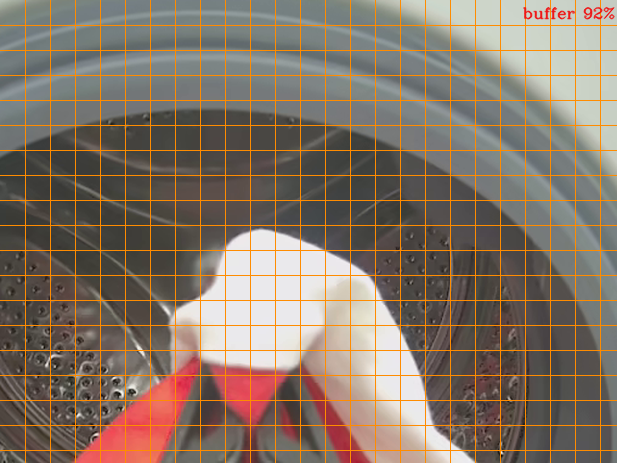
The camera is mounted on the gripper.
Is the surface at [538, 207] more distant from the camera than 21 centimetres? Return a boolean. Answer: False
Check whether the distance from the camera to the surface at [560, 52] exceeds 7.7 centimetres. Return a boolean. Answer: True
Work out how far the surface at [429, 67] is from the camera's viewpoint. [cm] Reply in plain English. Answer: The camera is separated from the surface at [429, 67] by 15.3 centimetres.
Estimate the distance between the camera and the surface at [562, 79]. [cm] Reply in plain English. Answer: The estimated depth of the surface at [562, 79] from the camera is 16.2 centimetres.
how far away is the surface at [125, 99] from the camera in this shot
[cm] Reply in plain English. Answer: The scene depth at the surface at [125, 99] is 14.9 centimetres.
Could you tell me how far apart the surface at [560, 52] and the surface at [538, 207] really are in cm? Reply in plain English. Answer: Going straight from the surface at [560, 52] to the surface at [538, 207] covers 3.9 centimetres.
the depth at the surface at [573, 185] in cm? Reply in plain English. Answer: The image puts the surface at [573, 185] at a depth of 16.4 centimetres.
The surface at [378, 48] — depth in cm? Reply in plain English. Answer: The surface at [378, 48] sits 15.1 centimetres from the camera.
